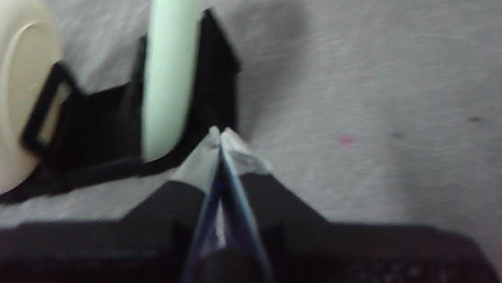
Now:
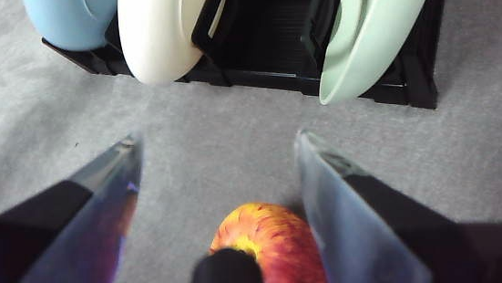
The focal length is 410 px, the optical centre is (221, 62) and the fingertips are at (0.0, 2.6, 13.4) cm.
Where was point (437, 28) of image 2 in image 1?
[234, 97]
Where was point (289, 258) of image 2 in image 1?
out of view
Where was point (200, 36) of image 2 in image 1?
[30, 139]
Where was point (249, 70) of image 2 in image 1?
[85, 167]
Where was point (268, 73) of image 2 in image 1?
[104, 164]
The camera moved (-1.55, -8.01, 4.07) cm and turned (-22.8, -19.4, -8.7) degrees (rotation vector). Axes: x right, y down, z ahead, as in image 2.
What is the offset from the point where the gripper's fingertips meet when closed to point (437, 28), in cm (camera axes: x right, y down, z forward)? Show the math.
In image 1: (234, 97)
Lens distortion: small
With the camera's turn undone = (234, 97) rotated by (22.8, 19.4, 8.7) degrees = (393, -62)
Shift in y = -62 − 28 = -90 px
Pixels from centre = -62 − 62 = -124 px
Depth = (focal length × move down − pixels from centre × move ahead) / shift = (410 × (-8.01) − (-124) × 4.07) / (-90) = (-3284.1 − (-504.68)) / (-90) = -2779.42 / (-90) = 30.9 cm
Right of the camera = (x − centre x) × depth / focal length = (437 − 221) × 30.9 / 410 = 16.3 cm
Down from the camera = (y − centre y) × depth / focal length = (28 − 62) × 30.9 / 410 = -2.6 cm
Offset = (right, down, depth) − fingertips = (16.3, -2.6, 30.9) − (0.0, 2.6, 13.4) = (16.3, -5.2, 17.5) cm
Between the fingers? no
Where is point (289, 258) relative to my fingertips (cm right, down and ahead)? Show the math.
In image 1: out of view, so can't triangulate
Depth ≈ 23.4 cm
Right of the camera = (x − centre x) × depth / focal length = (289 − 221) × 23.4 / 410 = 3.9 cm
Down from the camera = (y − centre y) × depth / focal length = (258 − 62) × 23.4 / 410 = 11.2 cm
Offset = (right, down, depth) − fingertips = (3.9, 11.2, 23.4) − (0.0, 2.6, 13.4) = (3.9, 8.6, 10.0) cm
Between the fingers? no
